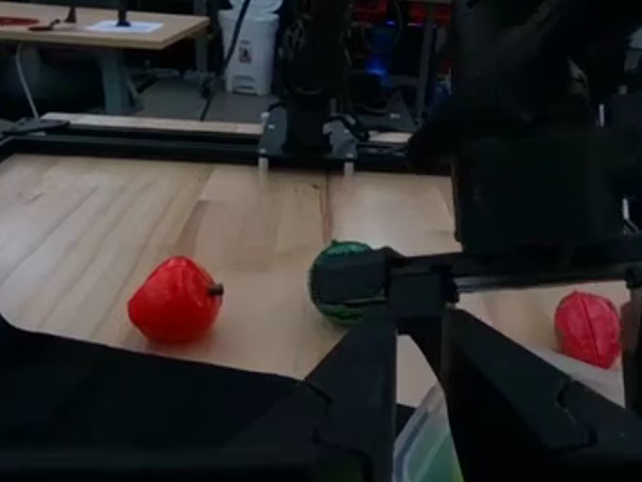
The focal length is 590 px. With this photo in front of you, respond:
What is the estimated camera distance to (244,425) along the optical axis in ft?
1.13

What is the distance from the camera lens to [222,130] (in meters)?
0.85

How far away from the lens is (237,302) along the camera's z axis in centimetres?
47.5

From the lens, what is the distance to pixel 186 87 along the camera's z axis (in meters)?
3.78

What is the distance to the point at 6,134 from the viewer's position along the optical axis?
778 mm

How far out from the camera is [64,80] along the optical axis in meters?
2.72

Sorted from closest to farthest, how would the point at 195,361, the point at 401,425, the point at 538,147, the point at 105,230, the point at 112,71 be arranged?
the point at 538,147 → the point at 401,425 → the point at 195,361 → the point at 105,230 → the point at 112,71

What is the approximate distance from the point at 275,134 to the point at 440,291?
591mm

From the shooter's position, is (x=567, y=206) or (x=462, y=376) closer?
(x=462, y=376)

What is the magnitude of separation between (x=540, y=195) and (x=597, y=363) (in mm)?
264

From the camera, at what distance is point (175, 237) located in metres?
0.57

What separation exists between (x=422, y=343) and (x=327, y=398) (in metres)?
0.16

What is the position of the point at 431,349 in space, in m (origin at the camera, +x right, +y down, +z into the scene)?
(0.044, 0.043, 0.229)

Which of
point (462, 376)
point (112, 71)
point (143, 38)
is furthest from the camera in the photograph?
point (112, 71)

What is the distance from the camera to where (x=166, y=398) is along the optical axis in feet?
1.19

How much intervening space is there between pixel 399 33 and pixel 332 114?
277.0cm

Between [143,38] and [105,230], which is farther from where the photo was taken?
[143,38]

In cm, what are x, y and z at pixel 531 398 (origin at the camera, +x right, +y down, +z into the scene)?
(2.6, 1.9, 6.9)

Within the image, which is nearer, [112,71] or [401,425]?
[401,425]

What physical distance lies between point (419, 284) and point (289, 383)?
7.17 inches

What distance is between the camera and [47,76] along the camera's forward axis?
106.68 inches

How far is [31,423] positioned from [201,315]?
117 mm

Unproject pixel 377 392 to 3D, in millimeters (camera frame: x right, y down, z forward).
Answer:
(7, 19, 72)
